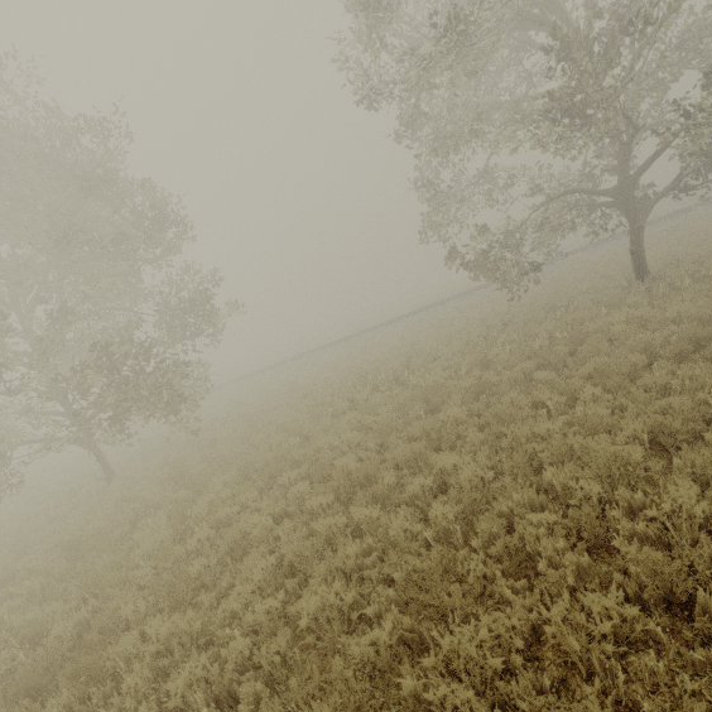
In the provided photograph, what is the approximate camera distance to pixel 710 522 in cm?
444

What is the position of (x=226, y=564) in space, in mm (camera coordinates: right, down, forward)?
(-2444, 3943, 7354)

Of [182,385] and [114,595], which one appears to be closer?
[114,595]

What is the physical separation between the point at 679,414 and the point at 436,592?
4.80m

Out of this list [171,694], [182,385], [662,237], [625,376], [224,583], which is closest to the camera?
[171,694]

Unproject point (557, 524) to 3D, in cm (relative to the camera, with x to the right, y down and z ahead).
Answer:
(260, 220, 522)

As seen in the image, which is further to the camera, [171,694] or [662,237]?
[662,237]

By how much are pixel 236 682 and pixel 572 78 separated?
13426 mm

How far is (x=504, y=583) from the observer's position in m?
4.44

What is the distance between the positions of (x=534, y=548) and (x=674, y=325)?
8.88m

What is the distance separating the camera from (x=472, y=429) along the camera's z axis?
846cm

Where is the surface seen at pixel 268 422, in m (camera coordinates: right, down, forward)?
(-3.51, 2.67, 15.83)

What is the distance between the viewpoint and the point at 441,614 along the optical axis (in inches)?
163

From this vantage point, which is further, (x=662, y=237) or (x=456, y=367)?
(x=662, y=237)

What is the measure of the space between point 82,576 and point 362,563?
20.1 feet

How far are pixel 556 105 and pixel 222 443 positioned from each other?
17190 millimetres

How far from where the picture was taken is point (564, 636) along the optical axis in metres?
3.53

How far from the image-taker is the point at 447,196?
16341mm

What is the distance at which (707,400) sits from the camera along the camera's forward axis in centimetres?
667

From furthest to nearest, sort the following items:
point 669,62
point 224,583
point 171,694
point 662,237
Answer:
point 662,237, point 669,62, point 224,583, point 171,694

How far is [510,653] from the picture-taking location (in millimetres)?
3856

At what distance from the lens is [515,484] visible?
605 centimetres

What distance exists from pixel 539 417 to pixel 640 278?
28.3 feet
